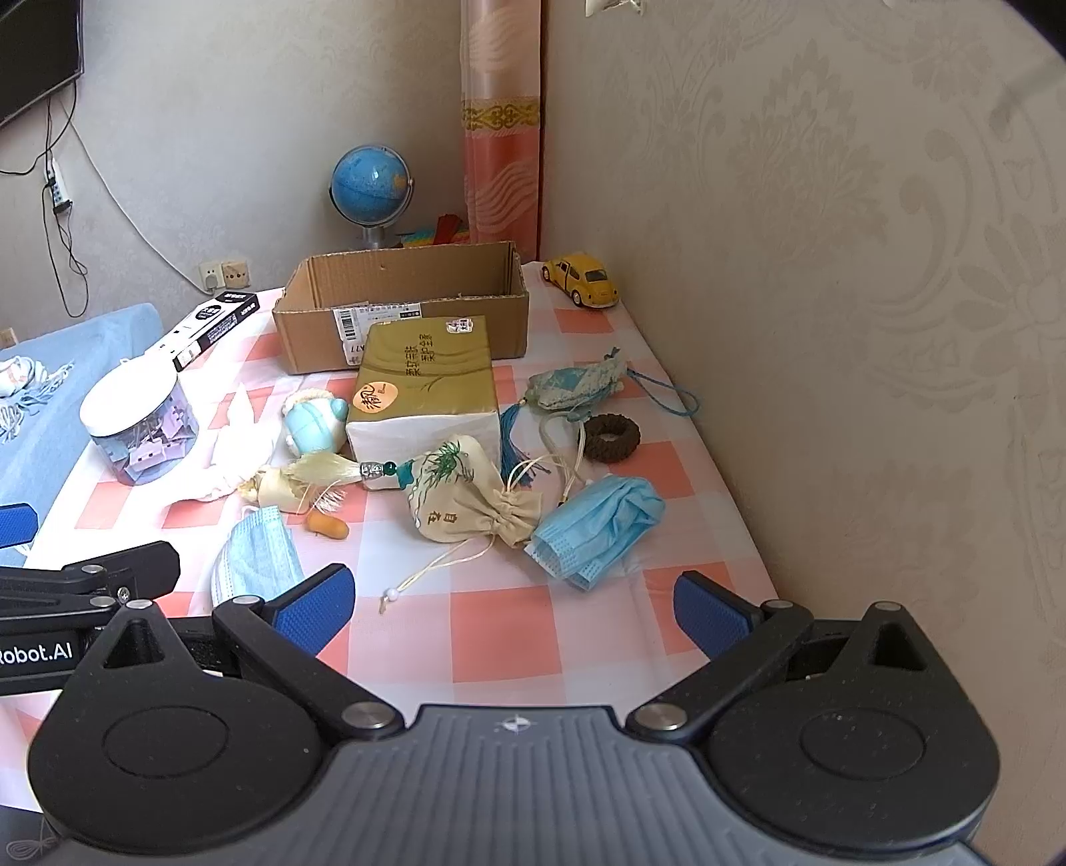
how wide the blue mask @ (590, 530) is?
My estimate is 4.5 centimetres.
What depth does the camera see the blue mask @ (590, 530) at?
Looks like 26.5 centimetres.
Could you figure out which of the globe and the yellow toy car is farther away?
I think the globe.
